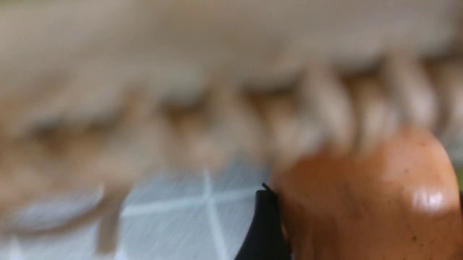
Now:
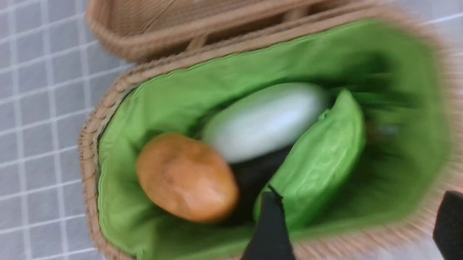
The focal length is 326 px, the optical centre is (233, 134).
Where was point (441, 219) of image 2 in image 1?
on the gripper
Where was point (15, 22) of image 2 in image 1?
out of view
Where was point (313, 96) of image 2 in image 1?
out of view
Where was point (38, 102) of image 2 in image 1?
out of view
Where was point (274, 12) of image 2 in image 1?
out of view
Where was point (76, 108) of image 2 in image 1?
out of view
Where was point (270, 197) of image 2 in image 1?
on the gripper
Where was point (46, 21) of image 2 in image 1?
out of view
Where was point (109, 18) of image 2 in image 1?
out of view
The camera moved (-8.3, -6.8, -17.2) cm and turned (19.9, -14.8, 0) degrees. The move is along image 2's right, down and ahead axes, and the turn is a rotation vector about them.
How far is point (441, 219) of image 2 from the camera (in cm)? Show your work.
Same point in image 1: it moves with the camera, so can't triangulate
Depth by eye ≈ 11.4 cm
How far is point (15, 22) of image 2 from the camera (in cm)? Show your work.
Same point in image 1: out of view, so can't triangulate
Depth by eye ≈ 43.1 cm
